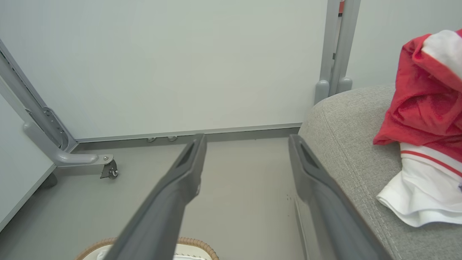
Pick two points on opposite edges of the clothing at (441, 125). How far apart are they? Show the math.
True size: about 15.8 cm
Endpoints: (441, 31), (441, 222)
Size in the image = 222 - 31 = 191 px
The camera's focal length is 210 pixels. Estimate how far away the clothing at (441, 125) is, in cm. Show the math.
Distance = focal length * true size / size in the image = 210 * 15.8 / 191 = 17.4 cm
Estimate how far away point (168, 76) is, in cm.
63.8
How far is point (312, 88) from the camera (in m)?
0.647
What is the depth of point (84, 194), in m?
0.686
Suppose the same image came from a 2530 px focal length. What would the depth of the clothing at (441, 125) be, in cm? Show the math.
Distance = focal length * true size / size in the image = 2530 * 15.8 / 191 = 209.3 cm
